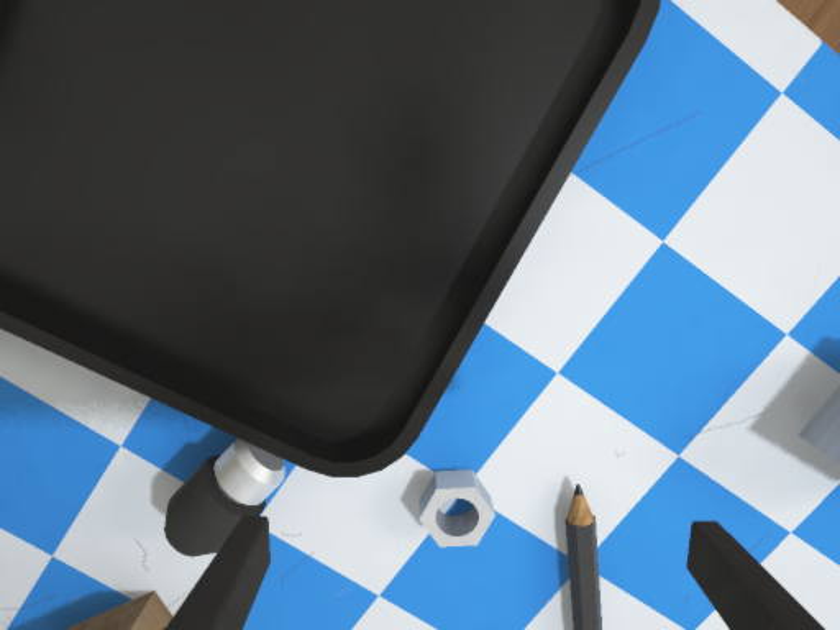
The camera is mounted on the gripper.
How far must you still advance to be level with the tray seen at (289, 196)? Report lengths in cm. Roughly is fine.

About 7 cm.

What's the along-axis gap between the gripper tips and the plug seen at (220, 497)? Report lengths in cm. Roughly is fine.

About 5 cm.

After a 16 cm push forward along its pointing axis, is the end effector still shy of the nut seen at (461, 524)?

No.

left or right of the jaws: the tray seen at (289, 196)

Left.

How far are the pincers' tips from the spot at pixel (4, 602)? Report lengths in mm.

About 178 mm.

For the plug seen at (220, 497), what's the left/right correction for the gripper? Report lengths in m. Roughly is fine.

Left 0.06 m.

